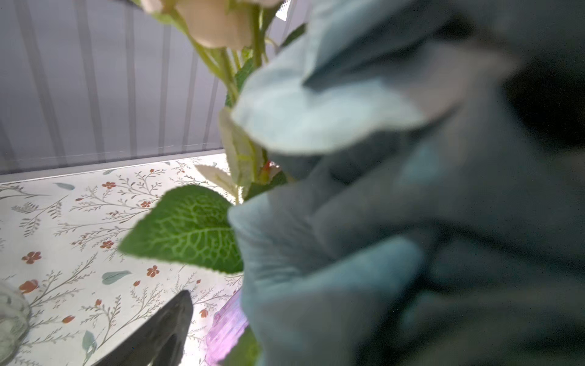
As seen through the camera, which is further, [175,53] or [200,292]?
[175,53]

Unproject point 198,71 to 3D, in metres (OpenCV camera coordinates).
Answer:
(-0.211, -0.233, 0.456)

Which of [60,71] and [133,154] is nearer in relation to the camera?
[60,71]

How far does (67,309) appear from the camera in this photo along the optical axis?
251 mm

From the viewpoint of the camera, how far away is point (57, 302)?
0.252 meters

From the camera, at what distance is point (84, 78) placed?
1.119 ft

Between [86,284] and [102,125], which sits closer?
[86,284]

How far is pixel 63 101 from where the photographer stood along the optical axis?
0.341 meters

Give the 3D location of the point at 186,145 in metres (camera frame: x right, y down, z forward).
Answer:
(-0.288, -0.096, 0.553)

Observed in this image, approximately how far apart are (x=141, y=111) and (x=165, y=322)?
483 mm

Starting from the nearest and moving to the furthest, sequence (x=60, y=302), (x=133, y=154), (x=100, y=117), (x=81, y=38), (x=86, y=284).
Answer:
(x=60, y=302) → (x=86, y=284) → (x=81, y=38) → (x=100, y=117) → (x=133, y=154)

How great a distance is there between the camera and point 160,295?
0.298 metres

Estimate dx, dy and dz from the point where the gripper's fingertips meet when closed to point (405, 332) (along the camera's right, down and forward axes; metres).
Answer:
(0.028, -0.017, -0.045)

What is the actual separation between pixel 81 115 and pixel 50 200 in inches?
5.75

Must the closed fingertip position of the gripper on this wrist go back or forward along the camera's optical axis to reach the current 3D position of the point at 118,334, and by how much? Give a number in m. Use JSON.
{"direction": "forward", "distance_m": 0.160}

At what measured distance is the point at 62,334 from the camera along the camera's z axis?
0.236 m

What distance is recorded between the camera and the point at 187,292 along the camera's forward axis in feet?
0.309

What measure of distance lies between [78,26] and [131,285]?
36.4 cm

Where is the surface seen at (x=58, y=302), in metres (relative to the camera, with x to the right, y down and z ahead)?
(-0.291, 0.137, 0.253)

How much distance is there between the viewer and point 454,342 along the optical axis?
46 mm

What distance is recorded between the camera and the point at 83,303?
10.28 inches

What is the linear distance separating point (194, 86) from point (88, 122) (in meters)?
0.205

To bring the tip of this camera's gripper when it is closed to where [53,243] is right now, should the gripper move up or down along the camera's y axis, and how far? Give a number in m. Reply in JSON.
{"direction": "down", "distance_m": 0.029}

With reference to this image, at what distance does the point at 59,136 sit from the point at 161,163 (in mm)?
161

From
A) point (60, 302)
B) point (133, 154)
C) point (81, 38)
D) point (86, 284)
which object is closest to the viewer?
point (60, 302)

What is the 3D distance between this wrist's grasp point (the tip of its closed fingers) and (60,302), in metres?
0.341
